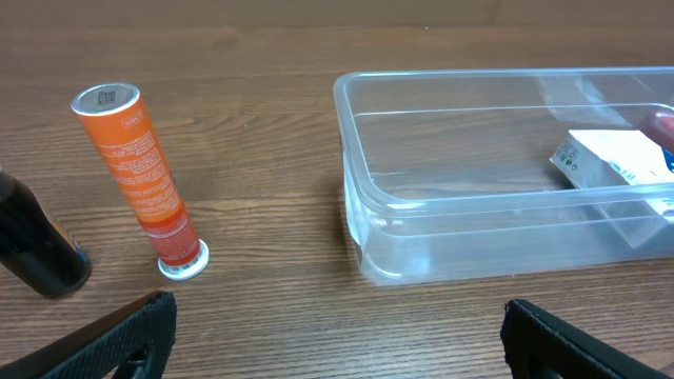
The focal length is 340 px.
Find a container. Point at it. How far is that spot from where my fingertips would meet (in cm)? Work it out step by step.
Where the fingertips would meet: at (335, 311), depth: about 9.5 cm
Container: at (467, 211), depth: about 18.1 cm
Ahead = object depth - fingertip depth = 18.1 - 9.5 = 8.6 cm
Right of the fingertips: about 6.9 cm
Down from the fingertips: about -2.3 cm
Distance = sqrt(ahead^2 + right^2 + down^2) = sqrt(8.6^2 + 6.9^2 + (-2.3)^2) = 11.3 cm
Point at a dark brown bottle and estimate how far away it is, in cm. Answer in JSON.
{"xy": [43, 257], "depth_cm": 20.2}
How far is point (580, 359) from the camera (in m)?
0.065
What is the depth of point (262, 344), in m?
0.211
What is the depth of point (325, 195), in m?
0.300
